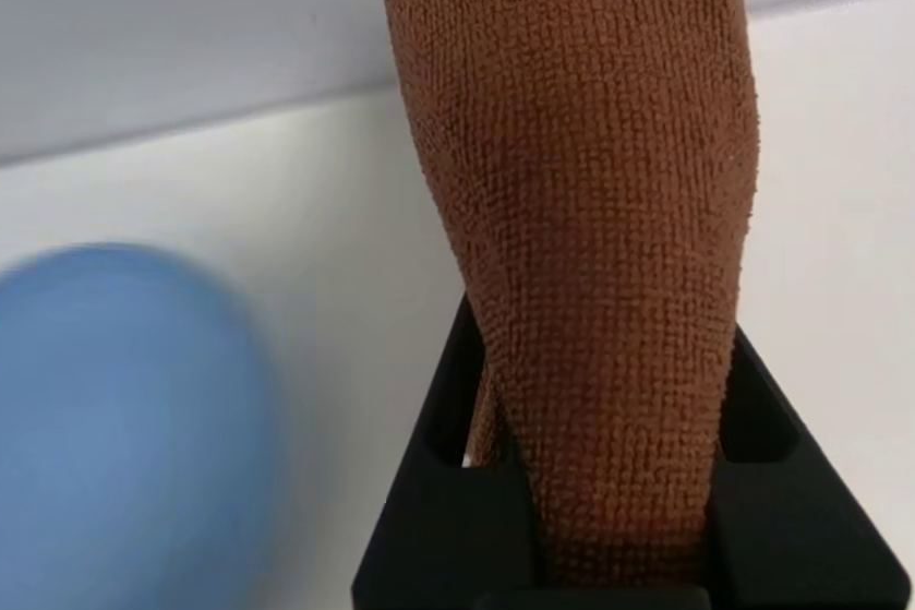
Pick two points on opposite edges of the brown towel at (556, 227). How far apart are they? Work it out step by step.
True size ~ 3.6 cm
Edges: (447, 234), (750, 215)
Size in pixels = sqrt((750 - 447)**2 + (234 - 215)**2) = 304 px
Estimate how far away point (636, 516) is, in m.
0.07
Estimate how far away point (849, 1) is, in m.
0.33
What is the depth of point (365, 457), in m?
0.29
